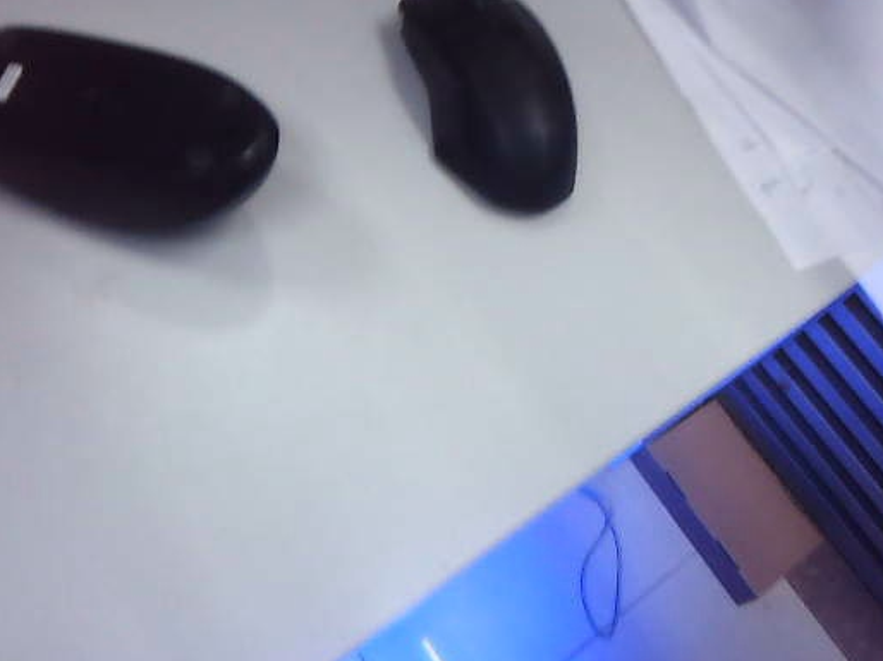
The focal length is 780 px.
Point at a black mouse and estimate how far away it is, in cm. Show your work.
Position in the image: (488, 64)
Edges: (431, 114), (565, 77)
Size in the image = √((565 − 431)² + (114 − 77)²) = 139 px
True size ≈ 6.0 cm
Depth = focal length × true size / size in the image = 780 × 6.0 / 139 = 33.7 cm
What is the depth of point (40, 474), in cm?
23.8
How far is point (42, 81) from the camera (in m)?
0.256
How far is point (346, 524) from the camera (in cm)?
26.1
